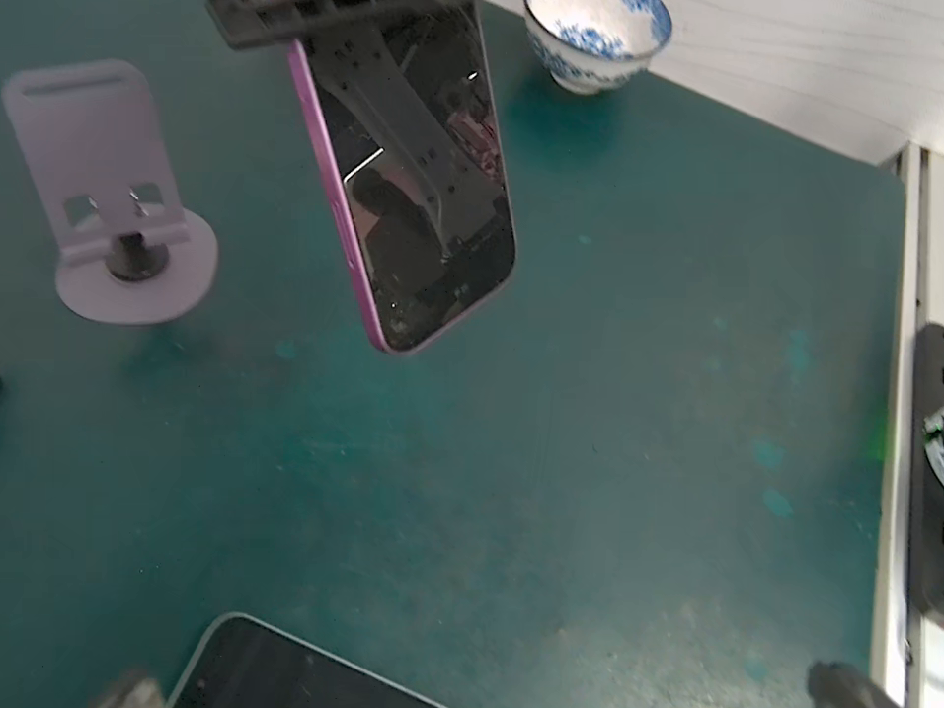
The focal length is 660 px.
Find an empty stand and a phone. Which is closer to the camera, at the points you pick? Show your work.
Empty stand: pixel (108, 192), depth: about 32.1 cm
Phone: pixel (421, 192), depth: about 20.7 cm
Compare the depths: 20.7 < 32.1
Closer to the camera: phone
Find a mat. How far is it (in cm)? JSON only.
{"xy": [626, 480], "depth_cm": 35.8}
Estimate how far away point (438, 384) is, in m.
0.37
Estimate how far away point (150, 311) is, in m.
0.36
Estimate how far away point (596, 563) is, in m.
0.33
